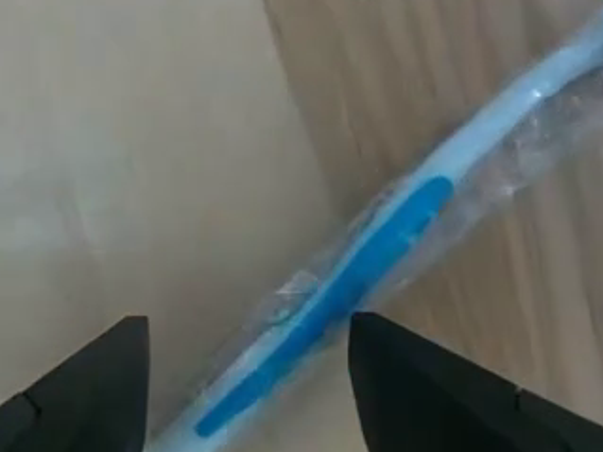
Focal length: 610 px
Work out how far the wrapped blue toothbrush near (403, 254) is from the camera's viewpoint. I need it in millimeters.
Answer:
112 mm.
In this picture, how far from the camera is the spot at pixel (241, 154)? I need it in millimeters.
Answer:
110 mm.
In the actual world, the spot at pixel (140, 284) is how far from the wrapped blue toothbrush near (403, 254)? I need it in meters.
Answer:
0.05 m.
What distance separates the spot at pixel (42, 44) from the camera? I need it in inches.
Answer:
4 in.
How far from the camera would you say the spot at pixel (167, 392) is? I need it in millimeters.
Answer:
110 mm.
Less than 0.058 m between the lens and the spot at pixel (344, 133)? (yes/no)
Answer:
No.
